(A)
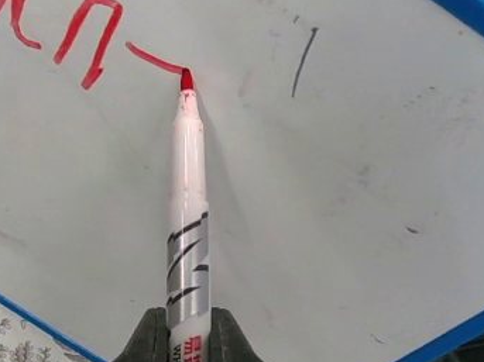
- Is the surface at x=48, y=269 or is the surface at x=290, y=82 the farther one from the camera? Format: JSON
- {"result": "surface at x=48, y=269"}
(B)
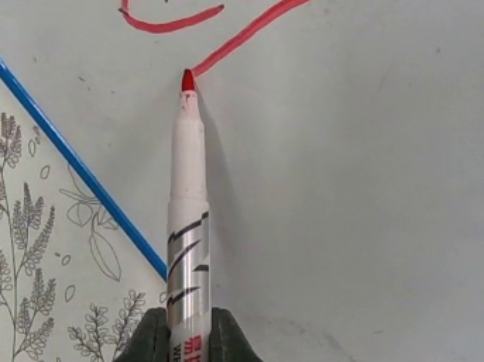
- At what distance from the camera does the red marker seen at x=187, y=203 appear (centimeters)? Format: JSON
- {"result_cm": 12.8}
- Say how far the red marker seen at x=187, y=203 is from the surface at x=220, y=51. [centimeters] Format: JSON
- {"result_cm": 3.7}
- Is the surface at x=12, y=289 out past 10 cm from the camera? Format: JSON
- {"result": true}
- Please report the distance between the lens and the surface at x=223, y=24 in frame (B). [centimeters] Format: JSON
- {"result_cm": 13.1}
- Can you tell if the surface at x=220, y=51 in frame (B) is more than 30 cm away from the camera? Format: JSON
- {"result": false}
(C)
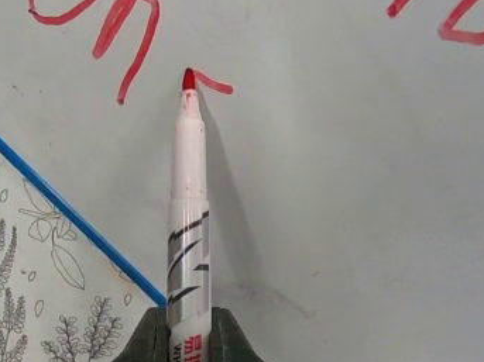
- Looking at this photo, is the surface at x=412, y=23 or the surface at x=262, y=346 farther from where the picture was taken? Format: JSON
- {"result": "surface at x=262, y=346"}
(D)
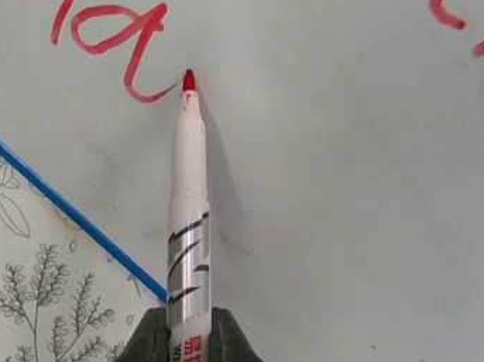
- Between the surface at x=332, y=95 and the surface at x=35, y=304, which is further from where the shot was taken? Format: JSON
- {"result": "surface at x=35, y=304"}
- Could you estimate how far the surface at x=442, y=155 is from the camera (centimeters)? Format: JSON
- {"result_cm": 12.7}
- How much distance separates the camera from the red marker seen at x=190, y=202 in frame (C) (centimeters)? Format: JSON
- {"result_cm": 12.8}
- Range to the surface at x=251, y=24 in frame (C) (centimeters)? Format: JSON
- {"result_cm": 12.9}
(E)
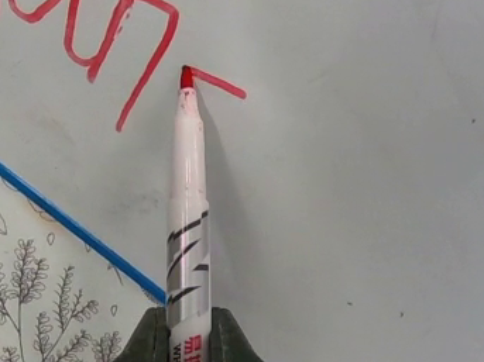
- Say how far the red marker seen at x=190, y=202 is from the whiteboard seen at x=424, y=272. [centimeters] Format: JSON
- {"result_cm": 6.4}
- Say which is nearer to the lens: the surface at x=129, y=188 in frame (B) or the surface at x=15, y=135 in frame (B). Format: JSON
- {"result": "surface at x=129, y=188 in frame (B)"}
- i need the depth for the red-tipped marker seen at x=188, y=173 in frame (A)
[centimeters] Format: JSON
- {"result_cm": 13.1}
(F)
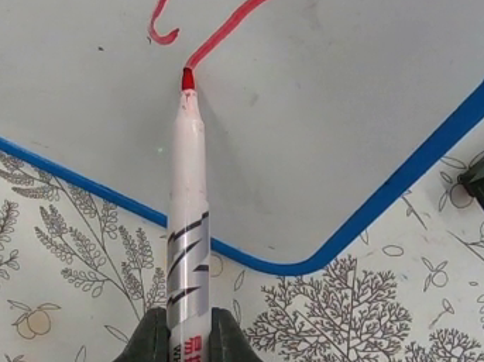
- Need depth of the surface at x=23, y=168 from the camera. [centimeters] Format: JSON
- {"result_cm": 19.4}
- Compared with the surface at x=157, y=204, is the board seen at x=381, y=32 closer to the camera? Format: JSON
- {"result": true}
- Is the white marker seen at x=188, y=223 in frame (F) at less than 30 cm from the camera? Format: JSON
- {"result": true}
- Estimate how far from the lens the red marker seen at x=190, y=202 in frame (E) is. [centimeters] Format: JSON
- {"result_cm": 12.9}
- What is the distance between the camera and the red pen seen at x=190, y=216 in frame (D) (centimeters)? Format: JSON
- {"result_cm": 12.6}
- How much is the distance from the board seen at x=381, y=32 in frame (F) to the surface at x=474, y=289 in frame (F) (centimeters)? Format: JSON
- {"result_cm": 12.1}
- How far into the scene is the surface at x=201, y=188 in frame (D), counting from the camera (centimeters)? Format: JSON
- {"result_cm": 12.9}
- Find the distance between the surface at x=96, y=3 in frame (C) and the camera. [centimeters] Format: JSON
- {"result_cm": 14.6}
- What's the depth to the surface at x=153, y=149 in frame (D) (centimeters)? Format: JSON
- {"result_cm": 16.4}
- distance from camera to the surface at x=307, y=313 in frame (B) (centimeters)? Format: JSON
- {"result_cm": 16.1}
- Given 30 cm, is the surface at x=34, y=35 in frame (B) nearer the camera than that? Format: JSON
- {"result": true}
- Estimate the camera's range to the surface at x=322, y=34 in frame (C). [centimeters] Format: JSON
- {"result_cm": 12.3}
